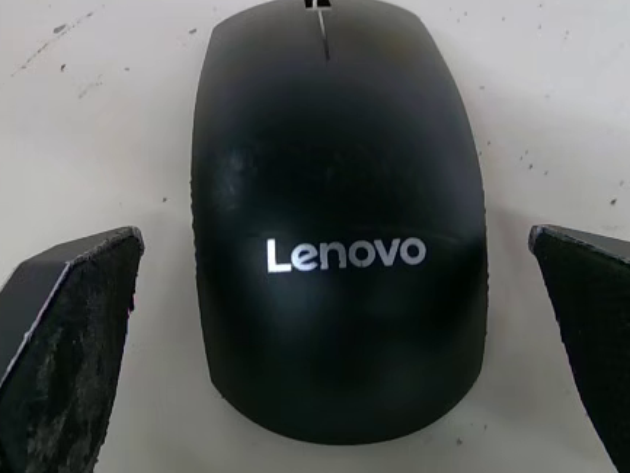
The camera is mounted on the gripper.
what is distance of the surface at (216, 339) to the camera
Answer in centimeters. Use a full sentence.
The distance between the lens and the surface at (216, 339) is 10.6 cm.

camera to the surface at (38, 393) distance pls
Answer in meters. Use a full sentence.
From the viewpoint of this photo, the surface at (38, 393) is 0.061 m away.

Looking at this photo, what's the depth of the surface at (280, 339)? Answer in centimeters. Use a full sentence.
The distance from the camera to the surface at (280, 339) is 10.0 cm.

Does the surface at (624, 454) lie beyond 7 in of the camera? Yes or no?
No

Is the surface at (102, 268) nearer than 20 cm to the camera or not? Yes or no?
Yes

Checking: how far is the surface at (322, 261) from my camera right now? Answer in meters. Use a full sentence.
The surface at (322, 261) lies at roughly 0.099 m from the camera.

